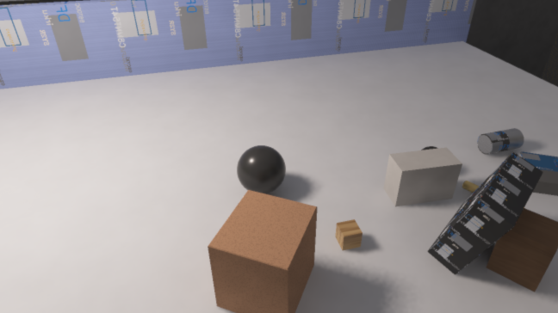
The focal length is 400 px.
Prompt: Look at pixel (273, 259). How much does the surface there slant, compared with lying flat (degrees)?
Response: 1°

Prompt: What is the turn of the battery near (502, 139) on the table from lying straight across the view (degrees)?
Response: 16°

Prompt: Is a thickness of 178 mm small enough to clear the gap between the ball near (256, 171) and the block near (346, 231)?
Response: no

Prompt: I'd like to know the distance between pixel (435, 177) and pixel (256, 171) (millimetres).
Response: 231 mm

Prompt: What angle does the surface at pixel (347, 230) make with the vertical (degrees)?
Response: 89°

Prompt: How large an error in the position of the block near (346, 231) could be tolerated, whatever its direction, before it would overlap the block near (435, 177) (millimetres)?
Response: 79 mm

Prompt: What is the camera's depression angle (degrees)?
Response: 34°

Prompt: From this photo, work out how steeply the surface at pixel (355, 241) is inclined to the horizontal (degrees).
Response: 90°

